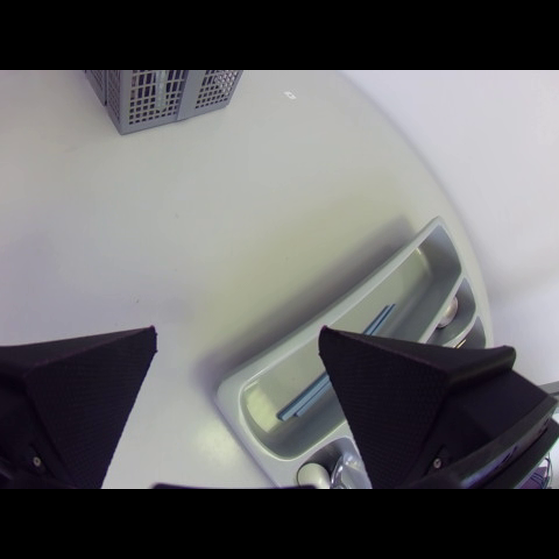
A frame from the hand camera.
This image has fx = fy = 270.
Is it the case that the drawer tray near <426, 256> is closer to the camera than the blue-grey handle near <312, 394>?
no
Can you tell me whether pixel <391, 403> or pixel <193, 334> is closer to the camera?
In the comparison between pixel <391, 403> and pixel <193, 334>, the closer to the camera is pixel <391, 403>.
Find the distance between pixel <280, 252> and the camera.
The camera sees pixel <280, 252> at a depth of 248 mm.
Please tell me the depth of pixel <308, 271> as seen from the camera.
Relative to the camera, pixel <308, 271> sits at a depth of 256 mm.
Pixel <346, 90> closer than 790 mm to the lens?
yes
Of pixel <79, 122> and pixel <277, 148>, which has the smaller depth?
Looking at pixel <79, 122> and pixel <277, 148>, the camera sits closer to pixel <79, 122>.
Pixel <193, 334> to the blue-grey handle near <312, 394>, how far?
The segment joining pixel <193, 334> and the blue-grey handle near <312, 394> has a length of 114 mm.
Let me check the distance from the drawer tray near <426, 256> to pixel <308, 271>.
The real-world distance between the drawer tray near <426, 256> and pixel <308, 271> is approximately 219 mm.
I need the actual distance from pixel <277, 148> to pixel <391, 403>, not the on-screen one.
Pixel <391, 403> lies at a distance from pixel <277, 148> of about 295 mm.
